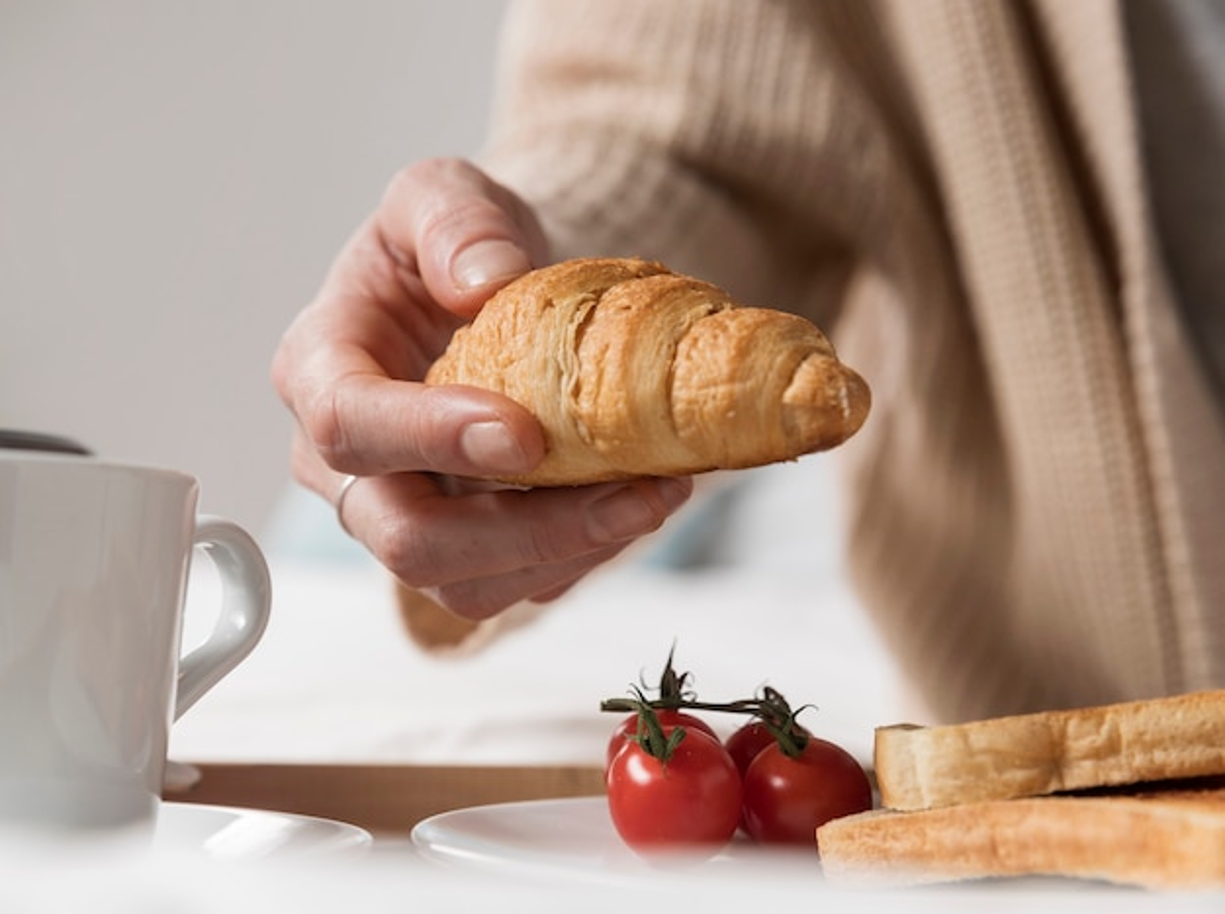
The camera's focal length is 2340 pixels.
how long is the thing, the croissant seen at (654, 372)

Probably 92mm.

Width across the red tomato seen at (801, 791), please.

Just about 29mm.

